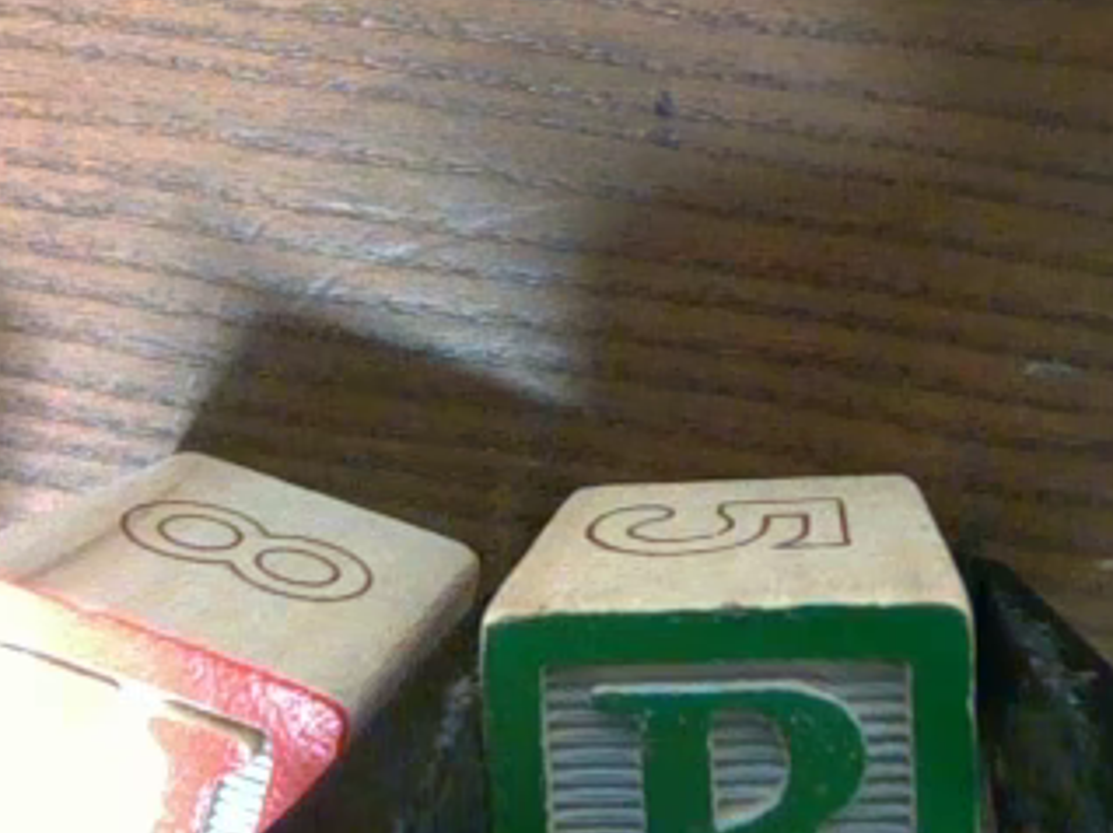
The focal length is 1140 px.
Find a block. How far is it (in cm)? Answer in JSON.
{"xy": [729, 638], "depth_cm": 7.0}
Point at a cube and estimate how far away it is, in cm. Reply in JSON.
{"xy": [155, 645], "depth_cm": 7.1}
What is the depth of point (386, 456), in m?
0.100
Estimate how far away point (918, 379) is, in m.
0.096
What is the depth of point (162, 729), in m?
0.071
